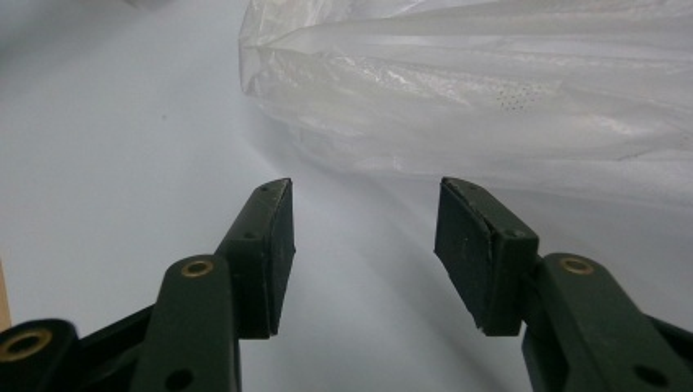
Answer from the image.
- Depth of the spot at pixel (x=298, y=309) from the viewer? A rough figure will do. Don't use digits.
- Five inches
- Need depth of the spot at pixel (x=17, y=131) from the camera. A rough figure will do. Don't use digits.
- Ten inches
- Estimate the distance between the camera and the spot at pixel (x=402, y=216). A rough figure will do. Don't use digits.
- Six inches
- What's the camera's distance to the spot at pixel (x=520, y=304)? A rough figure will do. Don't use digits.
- Three inches
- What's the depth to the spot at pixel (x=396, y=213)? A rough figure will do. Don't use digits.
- Six inches
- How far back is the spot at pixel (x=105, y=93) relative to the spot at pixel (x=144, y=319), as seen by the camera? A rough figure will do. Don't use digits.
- Seven inches
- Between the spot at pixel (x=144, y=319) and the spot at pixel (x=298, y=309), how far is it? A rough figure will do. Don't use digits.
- Three inches
